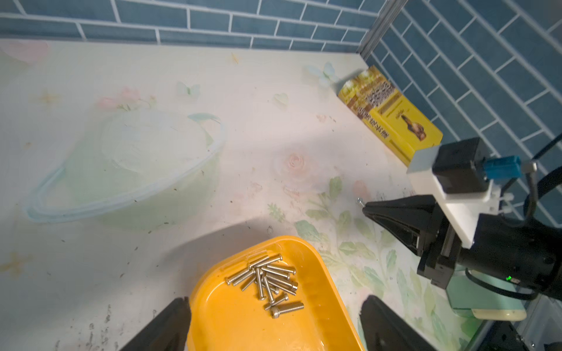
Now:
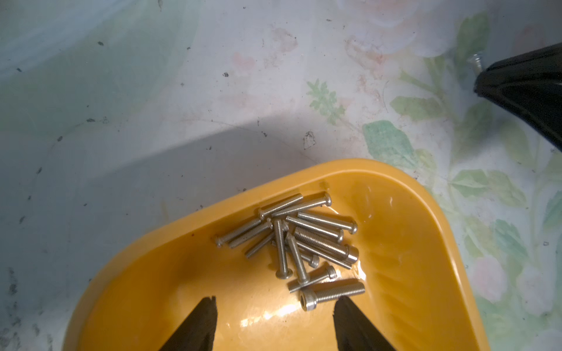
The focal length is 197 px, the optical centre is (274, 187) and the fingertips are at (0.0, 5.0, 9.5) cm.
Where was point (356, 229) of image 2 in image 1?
[295, 272]
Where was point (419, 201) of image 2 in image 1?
[313, 253]
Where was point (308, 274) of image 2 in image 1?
[274, 298]
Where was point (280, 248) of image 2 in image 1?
[259, 284]
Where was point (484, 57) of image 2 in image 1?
[342, 192]
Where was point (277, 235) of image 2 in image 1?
[257, 277]
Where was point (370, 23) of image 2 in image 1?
[292, 180]
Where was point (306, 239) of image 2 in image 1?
[272, 279]
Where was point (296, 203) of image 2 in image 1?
[266, 260]
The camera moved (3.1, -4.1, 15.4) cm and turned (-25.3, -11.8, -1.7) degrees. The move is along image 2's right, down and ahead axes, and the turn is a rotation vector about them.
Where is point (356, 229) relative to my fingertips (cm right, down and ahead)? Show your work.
Match in image 1: (295, 272)
Lens distortion: small, but non-square pixels can throw off triangulation
Estimated depth ≈ 14.3 cm
Right of the camera ≈ 5.9 cm
Down from the camera ≈ 2.8 cm
Offset = (right, down, depth) − fingertips = (5.9, 2.8, 14.3) − (0.0, 5.0, 9.5) = (5.9, -2.2, 4.8) cm
Between the fingers? no
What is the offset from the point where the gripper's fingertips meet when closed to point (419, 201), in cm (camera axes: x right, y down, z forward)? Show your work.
Match in image 1: (313, 253)
Lens distortion: small
Corrected for the turn = (313, 253) rotated by (25.3, 11.8, 1.7) degrees = (354, 166)
Disparity in x = 354 − 419 = -65 px
Pixels from centre = 354 − 274 = 80 px
Depth = (focal length × move right − pixels from centre × move ahead) ÷ disparity = (197 × 3.1 − 80 × 15.4) ÷ (-65) = (610.7 − 1232) ÷ (-65) = -621.3 ÷ (-65) = 9.6 cm
Right of the camera = (x − centre x) × depth ÷ focal length = (419 − 274) × 9.6 ÷ 197 = 7.1 cm
Down from the camera = (y − centre y) × depth ÷ focal length = (201 − 187) × 9.6 ÷ 197 = 0.7 cm
Offset = (right, down, depth) − fingertips = (7.1, 0.7, 9.6) − (0.0, 5.0, 9.5) = (7.1, -4.3, 0.1) cm
Between the fingers? no
